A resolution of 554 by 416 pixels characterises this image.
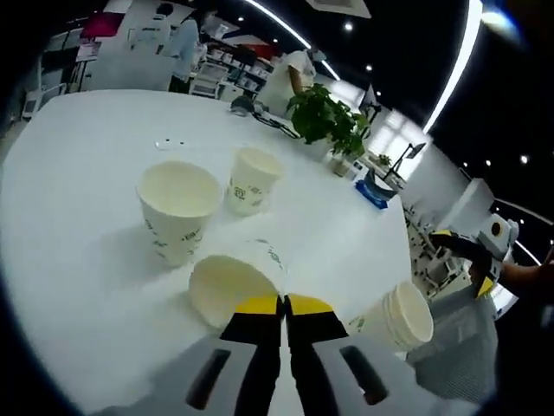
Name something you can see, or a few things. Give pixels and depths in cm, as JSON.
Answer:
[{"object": "potted plant", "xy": [325, 113], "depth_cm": 59.9}, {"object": "white paper cup", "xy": [232, 288], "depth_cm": 10.8}]

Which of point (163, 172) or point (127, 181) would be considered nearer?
point (163, 172)

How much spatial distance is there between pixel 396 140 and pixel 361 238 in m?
5.576

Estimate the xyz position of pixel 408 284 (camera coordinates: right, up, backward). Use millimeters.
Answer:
(130, -79, -142)

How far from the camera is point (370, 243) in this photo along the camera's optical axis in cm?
41.3

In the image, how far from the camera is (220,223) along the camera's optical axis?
23.5 centimetres

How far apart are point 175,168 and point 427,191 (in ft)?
19.041

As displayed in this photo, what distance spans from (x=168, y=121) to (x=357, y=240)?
576 millimetres

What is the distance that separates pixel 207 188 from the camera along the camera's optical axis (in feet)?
0.476

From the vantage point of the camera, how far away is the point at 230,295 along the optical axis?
0.110 meters

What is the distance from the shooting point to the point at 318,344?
0.169ft

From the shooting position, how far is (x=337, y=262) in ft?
0.964

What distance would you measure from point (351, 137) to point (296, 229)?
555 millimetres

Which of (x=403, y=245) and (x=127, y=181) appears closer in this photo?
(x=127, y=181)

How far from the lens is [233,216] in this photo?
259 millimetres

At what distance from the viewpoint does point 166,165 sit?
136mm

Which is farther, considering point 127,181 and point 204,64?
point 204,64

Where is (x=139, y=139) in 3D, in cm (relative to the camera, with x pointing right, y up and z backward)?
(-28.9, 13.7, -27.3)
